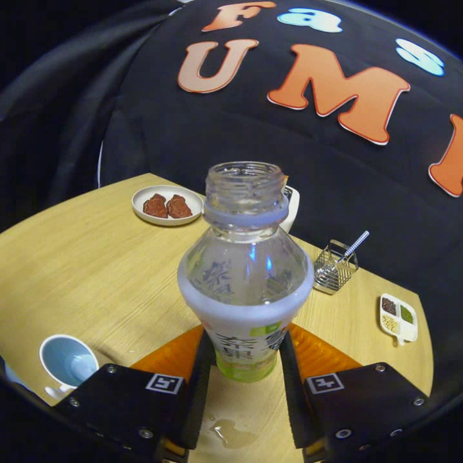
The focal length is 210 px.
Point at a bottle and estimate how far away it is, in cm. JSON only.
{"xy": [245, 270], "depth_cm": 7.7}
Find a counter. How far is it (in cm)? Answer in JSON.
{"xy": [101, 270], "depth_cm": 32.1}
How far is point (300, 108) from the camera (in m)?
0.450
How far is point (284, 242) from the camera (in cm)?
8.5
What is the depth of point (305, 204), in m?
0.585
